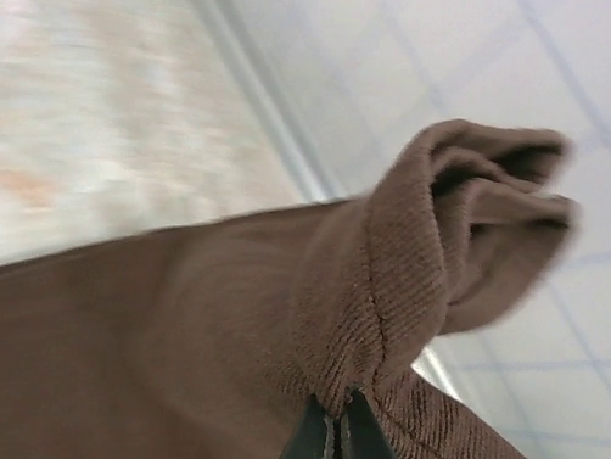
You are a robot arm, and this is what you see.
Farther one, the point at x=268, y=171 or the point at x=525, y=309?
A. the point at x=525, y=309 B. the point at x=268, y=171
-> B
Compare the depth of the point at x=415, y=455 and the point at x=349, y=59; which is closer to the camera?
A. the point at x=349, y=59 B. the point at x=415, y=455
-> B
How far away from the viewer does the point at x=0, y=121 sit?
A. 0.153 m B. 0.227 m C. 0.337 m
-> C
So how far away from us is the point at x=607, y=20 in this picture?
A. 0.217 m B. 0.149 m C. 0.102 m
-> A
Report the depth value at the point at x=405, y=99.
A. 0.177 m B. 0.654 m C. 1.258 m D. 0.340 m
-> D
